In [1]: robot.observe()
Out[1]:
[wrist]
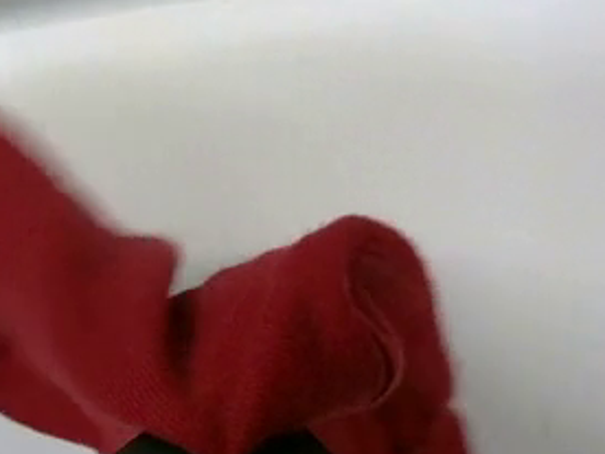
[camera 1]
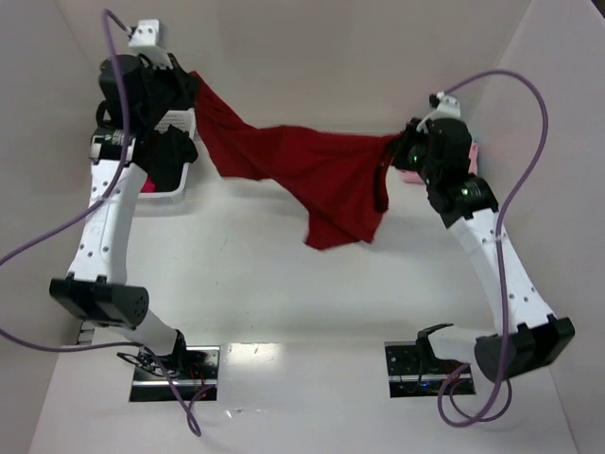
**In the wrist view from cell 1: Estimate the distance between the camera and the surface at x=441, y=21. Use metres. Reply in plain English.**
From the look of it, the surface at x=441, y=21 is 0.584 m from the camera.

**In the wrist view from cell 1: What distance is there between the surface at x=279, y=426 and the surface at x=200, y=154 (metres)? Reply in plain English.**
The segment joining the surface at x=279, y=426 and the surface at x=200, y=154 has a length of 0.513 m.

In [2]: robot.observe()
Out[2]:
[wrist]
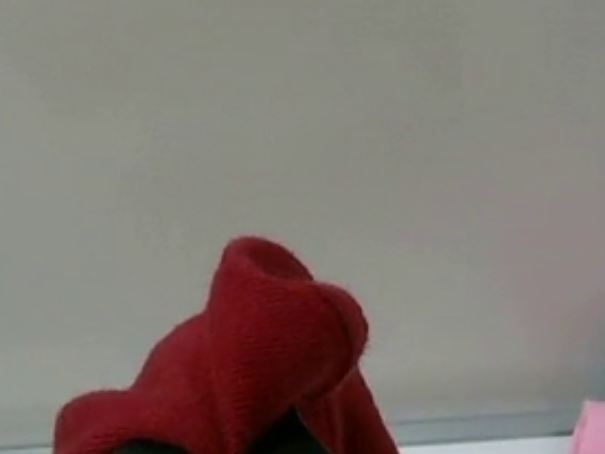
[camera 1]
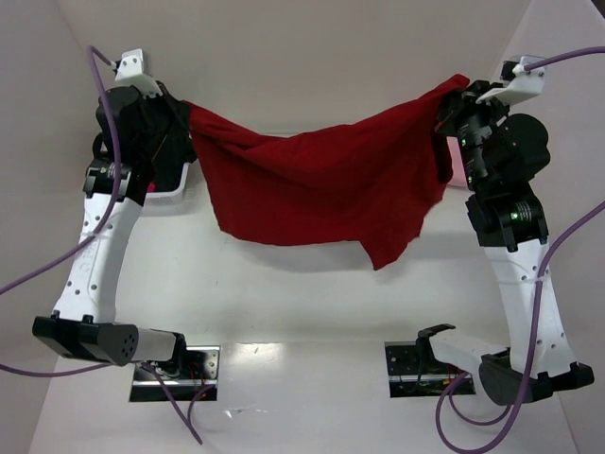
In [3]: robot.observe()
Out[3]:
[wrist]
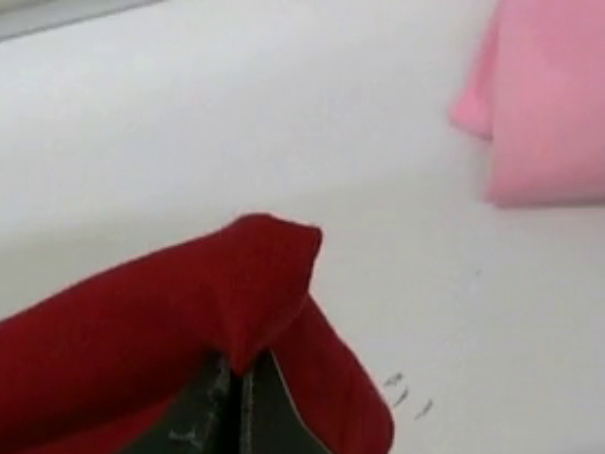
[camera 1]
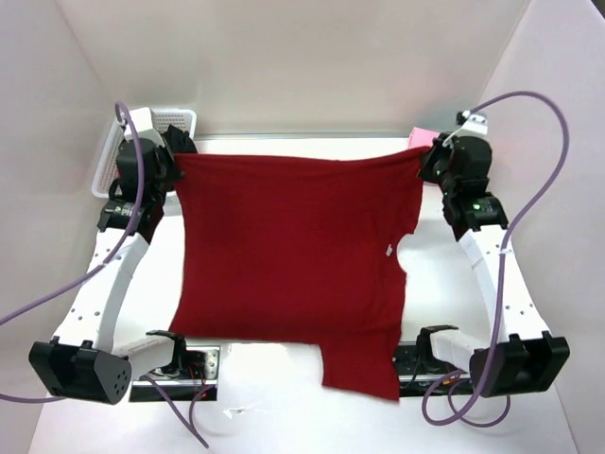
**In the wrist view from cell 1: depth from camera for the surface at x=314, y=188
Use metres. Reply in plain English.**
The surface at x=314, y=188 sits 0.566 m from the camera.

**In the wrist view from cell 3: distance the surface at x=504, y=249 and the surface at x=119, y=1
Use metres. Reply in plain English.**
Taking depth into account, the surface at x=504, y=249 and the surface at x=119, y=1 are 0.327 m apart.

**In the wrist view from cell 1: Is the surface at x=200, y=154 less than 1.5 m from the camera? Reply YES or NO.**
YES

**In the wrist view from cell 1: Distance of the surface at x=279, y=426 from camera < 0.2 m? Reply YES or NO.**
YES

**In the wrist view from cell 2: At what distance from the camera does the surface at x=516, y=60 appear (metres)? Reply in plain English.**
The surface at x=516, y=60 is at a depth of 0.579 m.

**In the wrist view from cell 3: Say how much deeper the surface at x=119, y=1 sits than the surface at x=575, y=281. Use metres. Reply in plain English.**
The surface at x=119, y=1 sits deeper in the scene than the surface at x=575, y=281, by 0.160 m.

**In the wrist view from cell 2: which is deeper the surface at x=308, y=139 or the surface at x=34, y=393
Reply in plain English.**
Of the two, the surface at x=308, y=139 and the surface at x=34, y=393, the farther is the surface at x=34, y=393.

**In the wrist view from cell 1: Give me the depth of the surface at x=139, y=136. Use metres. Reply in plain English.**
The range from the camera to the surface at x=139, y=136 is 0.633 m.

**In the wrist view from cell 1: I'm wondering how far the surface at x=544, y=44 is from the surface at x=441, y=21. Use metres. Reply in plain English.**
distance from the surface at x=441, y=21 to the surface at x=544, y=44 is roughly 0.072 m

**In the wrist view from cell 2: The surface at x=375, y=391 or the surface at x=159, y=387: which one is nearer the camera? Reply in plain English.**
From the camera's viewpoint, the closer of the surface at x=375, y=391 and the surface at x=159, y=387 is the surface at x=159, y=387.

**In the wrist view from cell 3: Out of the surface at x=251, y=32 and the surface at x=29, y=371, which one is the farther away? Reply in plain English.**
Comparing the surface at x=251, y=32 with the surface at x=29, y=371, the object at greater depth is the surface at x=251, y=32.

